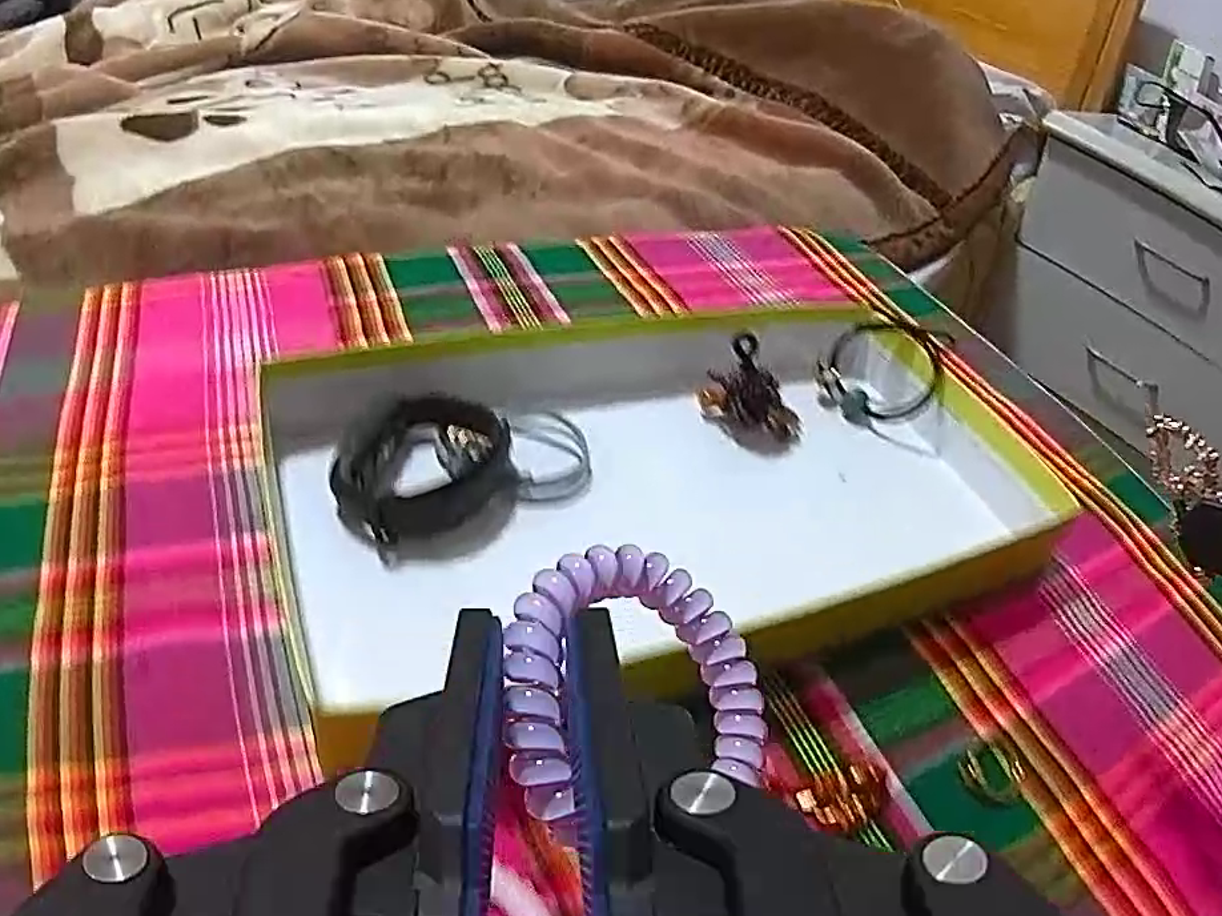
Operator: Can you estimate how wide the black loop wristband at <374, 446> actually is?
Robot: 6.7 centimeters
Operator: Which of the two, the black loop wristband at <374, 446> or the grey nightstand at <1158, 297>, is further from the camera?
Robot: The grey nightstand
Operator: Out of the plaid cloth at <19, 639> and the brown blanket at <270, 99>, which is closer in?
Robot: The plaid cloth
